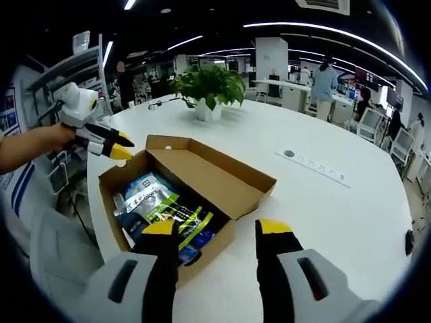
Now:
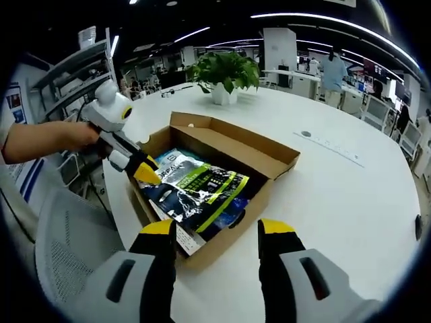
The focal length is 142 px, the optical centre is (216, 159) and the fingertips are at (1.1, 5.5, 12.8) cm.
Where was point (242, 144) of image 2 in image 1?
[219, 169]
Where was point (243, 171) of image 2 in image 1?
[208, 207]
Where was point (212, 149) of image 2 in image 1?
[180, 181]
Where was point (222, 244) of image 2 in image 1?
[186, 275]
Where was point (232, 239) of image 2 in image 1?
[197, 270]
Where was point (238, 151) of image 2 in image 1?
[211, 180]
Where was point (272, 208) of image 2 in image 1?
[240, 241]
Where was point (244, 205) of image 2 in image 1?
[207, 241]
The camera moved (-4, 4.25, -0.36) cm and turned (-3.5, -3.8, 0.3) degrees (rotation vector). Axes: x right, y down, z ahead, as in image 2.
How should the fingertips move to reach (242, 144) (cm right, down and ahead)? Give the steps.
Match in image 1: (219, 169)
Lens distortion: small
Corrected for the turn = (219, 169) rotated by (3.5, 3.8, -0.3) degrees = (228, 160)
Shift in y = 160 − 144 = 16 px
Pixels from centre = 160 − 159 = 1 px
Depth = (focal length × move down − pixels from centre × move ahead) / shift = (142 × 4.25 − 1 × (-0.36)) / 16 = (603.5 − (-0.36)) / 16 = 603.86 / 16 = 37.7 cm
Right of the camera ≈ 7.2 cm
Down from the camera ≈ -4.0 cm
From the fingertips = (right, down, depth) − fingertips = (7.2, -4.0, 37.7) − (1.1, 5.5, 12.8) = (6.1, -9.5, 24.9) cm
Would closing now pinch that exact spot? no
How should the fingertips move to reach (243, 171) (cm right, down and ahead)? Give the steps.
Match in image 1: (208, 207)
Lens distortion: too large to triangulate
Estimated depth ≈ 21.9 cm
Right of the camera = (x − centre x) × depth / focal length = (243 − 216) × 21.9 / 142 = 4.2 cm
Down from the camera = (y − centre y) × depth / focal length = (171 − 159) × 21.9 / 142 = 1.9 cm
From the fingertips = (right, down, depth) − fingertips = (4.2, 1.9, 21.9) − (1.1, 5.5, 12.8) = (3.1, -3.6, 9.1) cm
Would closing now pinch that exact spot? no
